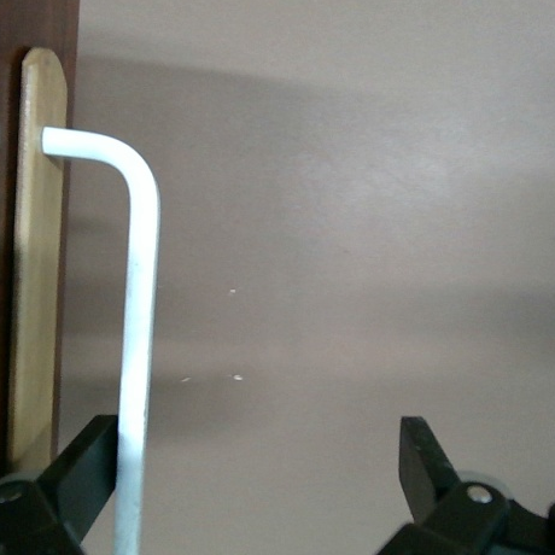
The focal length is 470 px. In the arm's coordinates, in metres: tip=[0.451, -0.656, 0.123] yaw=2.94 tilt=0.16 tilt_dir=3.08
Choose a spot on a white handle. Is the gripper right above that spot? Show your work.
White handle: at (69, 144)
Going straight down, the gripper lands at: (242, 356)
Error right in the picture ≈ -0.053 m
Error up in the picture ≈ 0.099 m
Picture right, in the arm's axes = (cos(yaw), sin(yaw)) = (cos(2.94), sin(2.94)) = (-0.980, 0.200)
Picture up, in the arm's axes = (-sin(yaw), cos(yaw)) = (-0.200, -0.980)
Move = error right × picture right + error up × picture up = -0.053 × (-0.980, 0.200) + 0.099 × (-0.200, -0.980) = (0.032, -0.108) m
Goal = tip + move = (0.451, -0.656) + (0.032, -0.108) = (0.483, -0.764) m
Distance to move = √(0.032² + (-0.108)²) = 0.113 m
Lined up (within 0.02 m)? 0.113 ≥ 0.02, so no
